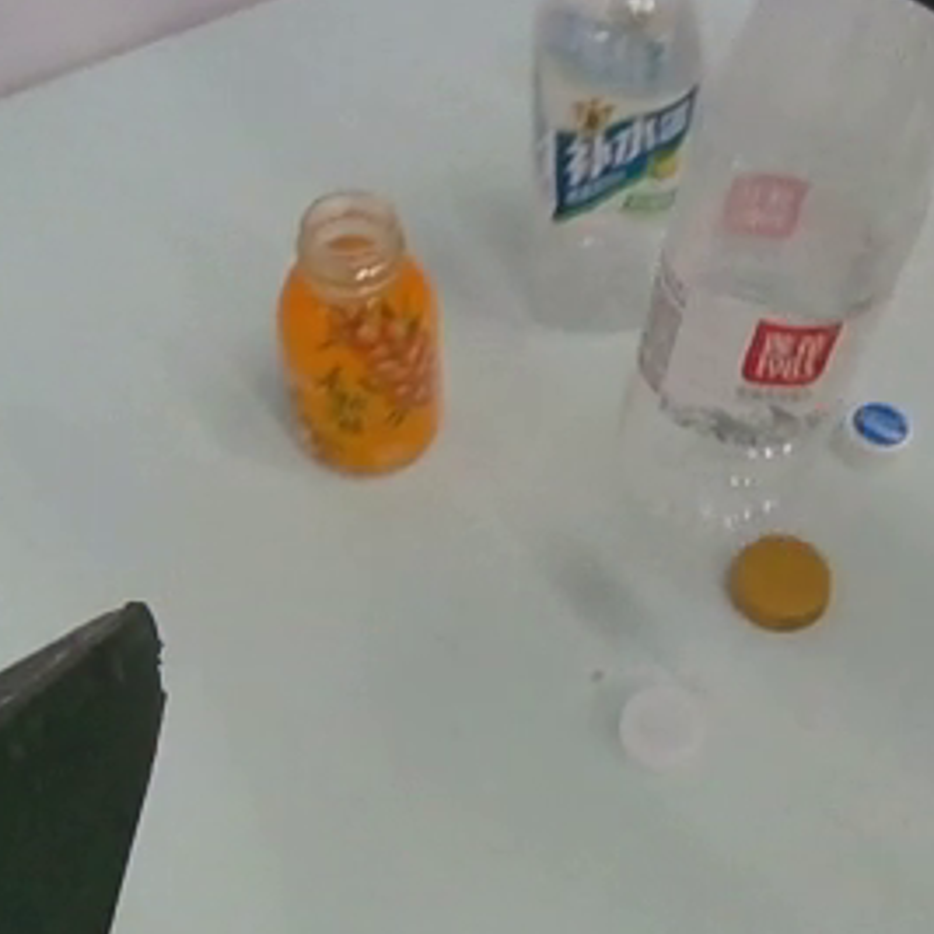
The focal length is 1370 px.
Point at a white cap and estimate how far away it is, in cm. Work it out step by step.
Pixel: (659, 722)
Edge pixels: (662, 683), (662, 771)
Size in pixels = 771 − 683 = 88 px
Physical size ≈ 3.3 cm
Depth = focal length × physical size ÷ size in pixels = 1370 × 3.3 ÷ 88 = 51.4 cm
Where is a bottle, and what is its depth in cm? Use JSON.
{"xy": [613, 29], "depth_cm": 51.7}
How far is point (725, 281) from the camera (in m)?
0.370
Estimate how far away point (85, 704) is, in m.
0.126
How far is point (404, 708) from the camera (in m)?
0.512
